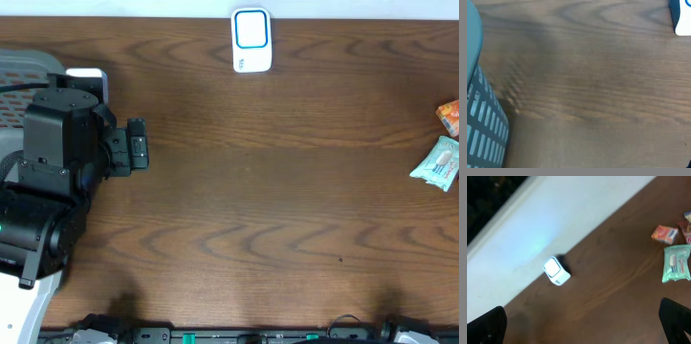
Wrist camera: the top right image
Input: What's the difference between how far pixel <563, 11> is and how far the basket at <480, 141> is from the camera? In mm, please. Return JSON.
Output: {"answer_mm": 280}
Input: How much distance lies between the basket at <480, 141> and the table at <611, 94>, point to point? In mm, please. Return JSON.
Output: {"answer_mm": 270}
Input: Could you estimate how far the table at <611, 94> is from the camera? In mm, please. Return JSON.
Output: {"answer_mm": 474}
